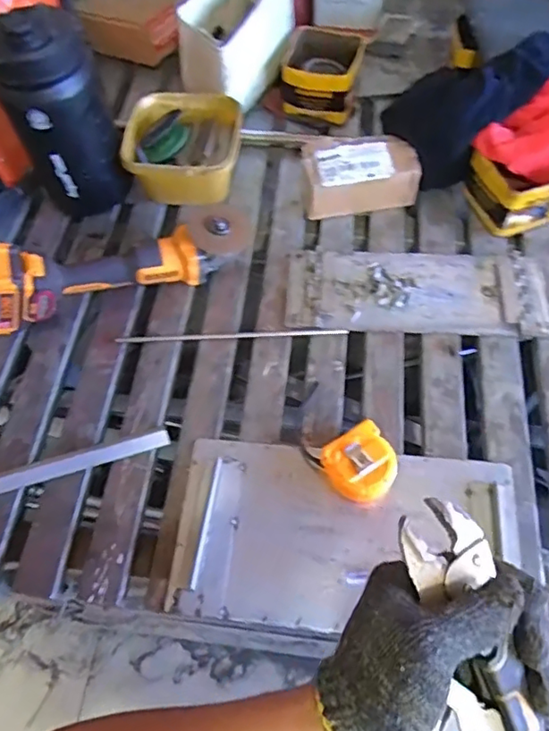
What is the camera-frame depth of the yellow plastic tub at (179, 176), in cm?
88.3
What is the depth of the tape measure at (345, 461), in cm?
66.0
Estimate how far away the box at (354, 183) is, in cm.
85.7
